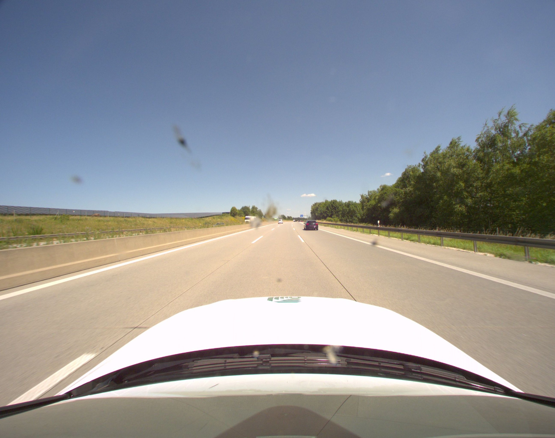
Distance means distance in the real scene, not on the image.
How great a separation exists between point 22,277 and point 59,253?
1049mm

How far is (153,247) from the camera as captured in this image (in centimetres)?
1028

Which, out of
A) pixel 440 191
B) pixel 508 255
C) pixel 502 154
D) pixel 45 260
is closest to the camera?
pixel 45 260

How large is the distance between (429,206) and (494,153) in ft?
38.6

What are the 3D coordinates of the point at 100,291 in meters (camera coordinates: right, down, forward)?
(-3.93, 1.58, 4.50)

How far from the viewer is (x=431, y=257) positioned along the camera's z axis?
7889 mm

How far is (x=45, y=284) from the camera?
520 centimetres

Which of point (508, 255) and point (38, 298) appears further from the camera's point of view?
point (508, 255)

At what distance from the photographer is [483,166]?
22505mm

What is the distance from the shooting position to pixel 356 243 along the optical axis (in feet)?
43.6

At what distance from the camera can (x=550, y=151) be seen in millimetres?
16813

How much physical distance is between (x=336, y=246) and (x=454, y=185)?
2634cm

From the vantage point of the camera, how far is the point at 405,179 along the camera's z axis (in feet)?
131

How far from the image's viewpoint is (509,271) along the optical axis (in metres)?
5.73

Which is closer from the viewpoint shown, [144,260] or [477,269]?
[477,269]

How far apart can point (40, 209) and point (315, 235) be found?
217 ft

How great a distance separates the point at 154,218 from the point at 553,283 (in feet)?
204

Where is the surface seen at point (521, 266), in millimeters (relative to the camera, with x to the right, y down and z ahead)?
(7234, 1460, 6268)

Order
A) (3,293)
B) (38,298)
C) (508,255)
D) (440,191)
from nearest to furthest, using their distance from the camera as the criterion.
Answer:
(38,298) < (3,293) < (508,255) < (440,191)

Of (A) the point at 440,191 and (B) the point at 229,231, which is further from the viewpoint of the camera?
(A) the point at 440,191

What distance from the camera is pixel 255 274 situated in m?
5.99

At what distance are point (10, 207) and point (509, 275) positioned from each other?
7440 centimetres

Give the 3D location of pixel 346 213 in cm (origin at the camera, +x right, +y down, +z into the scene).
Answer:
(1613, -106, 5117)
